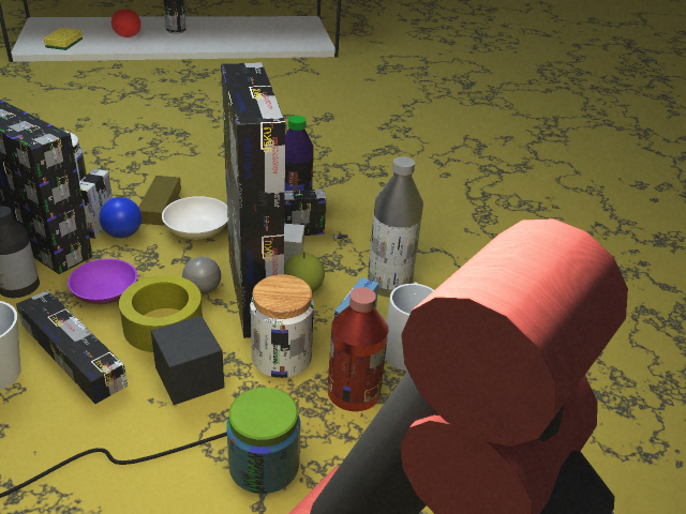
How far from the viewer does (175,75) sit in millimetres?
1733

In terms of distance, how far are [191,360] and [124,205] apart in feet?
1.253

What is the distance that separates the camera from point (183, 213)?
4.005 ft

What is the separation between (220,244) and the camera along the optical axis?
1173 millimetres

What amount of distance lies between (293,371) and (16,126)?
522 millimetres

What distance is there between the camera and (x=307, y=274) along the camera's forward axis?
41.10 inches

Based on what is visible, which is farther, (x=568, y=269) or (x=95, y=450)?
(x=95, y=450)

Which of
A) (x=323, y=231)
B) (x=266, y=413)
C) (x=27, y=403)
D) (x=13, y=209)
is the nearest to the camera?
(x=266, y=413)

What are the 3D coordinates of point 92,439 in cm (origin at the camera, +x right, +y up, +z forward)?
(-29.4, -21.4, 84.0)

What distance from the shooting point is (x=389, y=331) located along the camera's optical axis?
3.106 ft

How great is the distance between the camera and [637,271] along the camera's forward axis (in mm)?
1180

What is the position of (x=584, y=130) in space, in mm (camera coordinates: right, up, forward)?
(545, 287, 1614)

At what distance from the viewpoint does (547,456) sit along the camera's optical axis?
0.415 meters

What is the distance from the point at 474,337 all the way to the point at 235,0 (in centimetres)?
210.7

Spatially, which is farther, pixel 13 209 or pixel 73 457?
pixel 13 209

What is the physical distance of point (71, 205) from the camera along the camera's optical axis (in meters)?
1.051

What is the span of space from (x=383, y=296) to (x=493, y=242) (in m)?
0.674

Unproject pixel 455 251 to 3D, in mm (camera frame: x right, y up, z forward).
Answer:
(187, 10, 1197)

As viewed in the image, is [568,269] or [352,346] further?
[352,346]

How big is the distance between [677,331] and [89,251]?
901 mm

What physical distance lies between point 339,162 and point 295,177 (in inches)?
8.77

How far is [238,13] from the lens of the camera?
2.144m

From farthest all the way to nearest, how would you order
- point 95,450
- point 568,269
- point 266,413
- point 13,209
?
1. point 13,209
2. point 95,450
3. point 266,413
4. point 568,269
